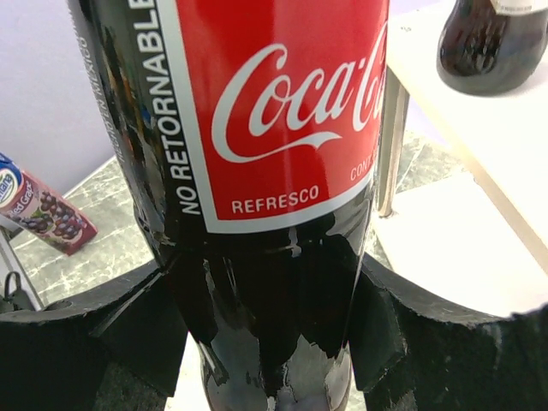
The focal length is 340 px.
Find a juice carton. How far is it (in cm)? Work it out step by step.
Pixel: (38, 205)
Endpoints: (23, 227), (51, 189)
Size in pixels = sqrt((51 - 23)^2 + (227 - 189)^2) = 47 px
Real size: about 7.7 cm
Depth = focal length * real size / size in pixels = 340 * 7.7 / 47 = 55.7 cm
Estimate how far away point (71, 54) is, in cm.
66.0
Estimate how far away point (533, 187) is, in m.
0.176
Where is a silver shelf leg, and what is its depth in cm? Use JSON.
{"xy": [390, 145], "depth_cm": 37.5}
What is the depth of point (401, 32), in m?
0.269
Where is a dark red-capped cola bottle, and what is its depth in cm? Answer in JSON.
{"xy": [257, 171], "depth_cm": 5.9}
